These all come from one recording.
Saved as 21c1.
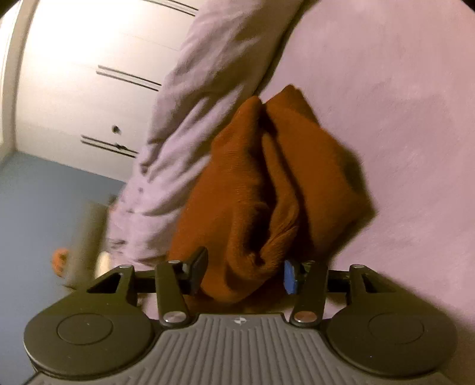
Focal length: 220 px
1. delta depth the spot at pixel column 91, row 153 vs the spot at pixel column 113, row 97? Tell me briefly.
Around 1.1 ft, I think.
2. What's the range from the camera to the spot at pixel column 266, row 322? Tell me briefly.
0.2 ft from the camera.
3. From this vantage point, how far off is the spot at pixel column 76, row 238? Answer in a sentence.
The camera is 4.6 ft from the spot at pixel column 76, row 238.
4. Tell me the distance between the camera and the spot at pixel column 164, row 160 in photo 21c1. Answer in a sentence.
I'd say 1.4 ft.
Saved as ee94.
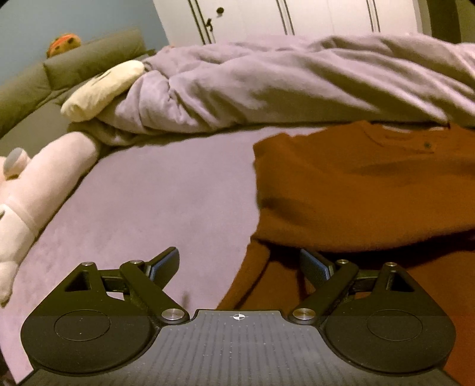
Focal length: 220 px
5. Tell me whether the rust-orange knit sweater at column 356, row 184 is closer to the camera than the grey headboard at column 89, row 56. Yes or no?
Yes
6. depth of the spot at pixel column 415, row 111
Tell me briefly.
Estimated at 0.8 ft.
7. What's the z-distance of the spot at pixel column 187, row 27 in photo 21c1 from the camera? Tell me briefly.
4.8 ft from the camera.
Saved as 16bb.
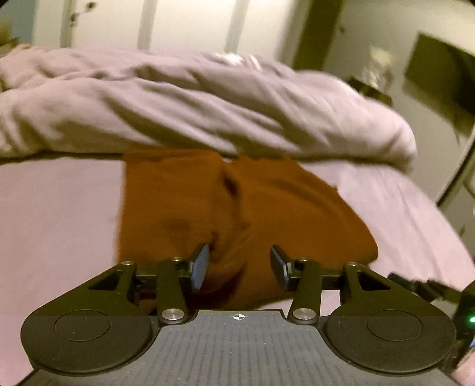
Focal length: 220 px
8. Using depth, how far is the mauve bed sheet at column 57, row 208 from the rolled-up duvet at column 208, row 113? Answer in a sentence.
I get 1.0 ft.
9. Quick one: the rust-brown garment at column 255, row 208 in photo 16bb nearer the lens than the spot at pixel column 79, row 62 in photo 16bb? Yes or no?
Yes
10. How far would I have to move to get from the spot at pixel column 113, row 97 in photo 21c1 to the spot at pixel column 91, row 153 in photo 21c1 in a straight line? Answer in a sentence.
The distance is about 2.4 ft.
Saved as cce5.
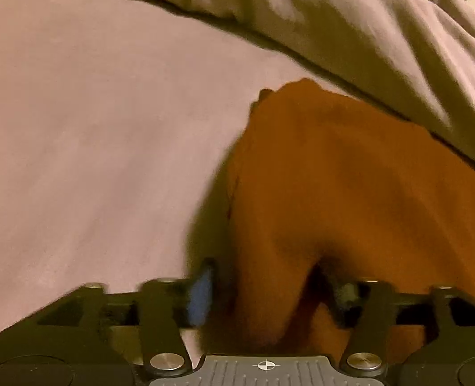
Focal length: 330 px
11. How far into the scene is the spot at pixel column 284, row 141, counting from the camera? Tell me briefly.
Roughly 0.6 ft from the viewpoint.
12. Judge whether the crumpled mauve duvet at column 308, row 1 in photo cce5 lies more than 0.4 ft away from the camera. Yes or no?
Yes
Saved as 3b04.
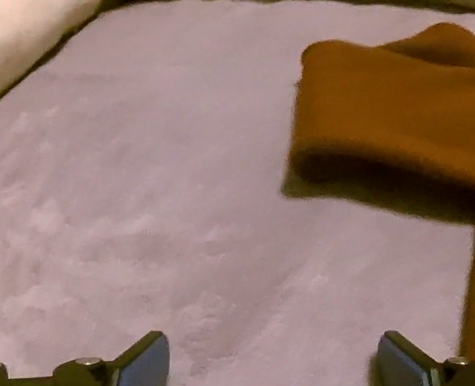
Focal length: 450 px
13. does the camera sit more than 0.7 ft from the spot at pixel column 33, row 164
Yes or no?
Yes
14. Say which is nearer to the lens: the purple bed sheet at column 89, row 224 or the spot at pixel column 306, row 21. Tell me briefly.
The purple bed sheet at column 89, row 224, it seems.
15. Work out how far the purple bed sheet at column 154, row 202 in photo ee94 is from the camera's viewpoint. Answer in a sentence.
The camera is 1.0 ft from the purple bed sheet at column 154, row 202 in photo ee94.
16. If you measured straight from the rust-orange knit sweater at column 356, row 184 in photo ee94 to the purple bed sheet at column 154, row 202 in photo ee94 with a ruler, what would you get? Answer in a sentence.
It's about 0.9 ft.
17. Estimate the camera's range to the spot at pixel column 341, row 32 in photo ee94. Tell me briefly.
Close to 4.5 ft.
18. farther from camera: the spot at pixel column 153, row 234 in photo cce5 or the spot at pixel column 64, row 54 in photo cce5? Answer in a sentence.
The spot at pixel column 64, row 54 in photo cce5 is further away.
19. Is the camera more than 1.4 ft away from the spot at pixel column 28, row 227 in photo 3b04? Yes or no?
No
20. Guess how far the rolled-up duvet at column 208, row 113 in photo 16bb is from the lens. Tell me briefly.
Looks like 1.2 ft.
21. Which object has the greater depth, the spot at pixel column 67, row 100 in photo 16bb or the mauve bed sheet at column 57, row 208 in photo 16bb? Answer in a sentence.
The spot at pixel column 67, row 100 in photo 16bb lies farther out.
